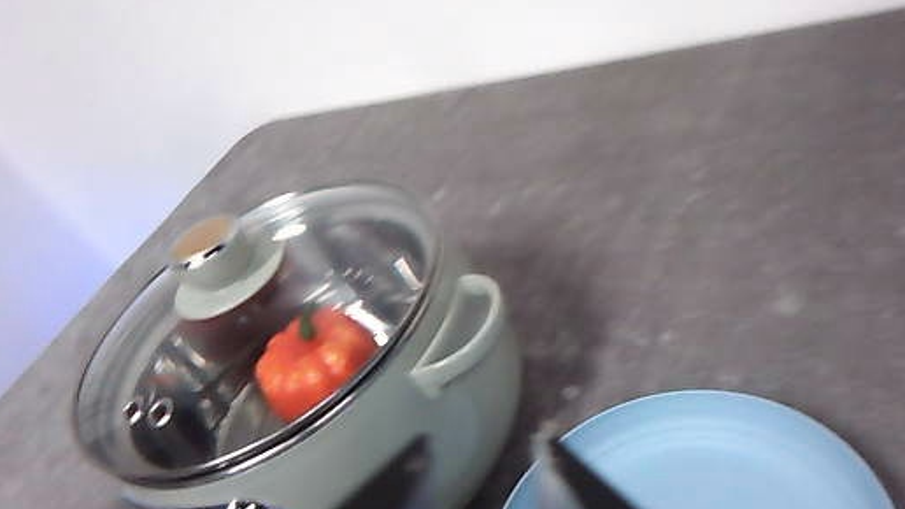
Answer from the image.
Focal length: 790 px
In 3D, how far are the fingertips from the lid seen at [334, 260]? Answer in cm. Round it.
around 41 cm
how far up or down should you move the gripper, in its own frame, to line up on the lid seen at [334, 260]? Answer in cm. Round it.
9 cm down
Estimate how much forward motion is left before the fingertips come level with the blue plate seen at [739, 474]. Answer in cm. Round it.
around 24 cm
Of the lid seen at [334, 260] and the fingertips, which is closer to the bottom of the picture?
the fingertips
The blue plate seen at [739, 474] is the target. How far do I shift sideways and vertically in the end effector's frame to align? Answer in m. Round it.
0.13 m to the right / 0.16 m down
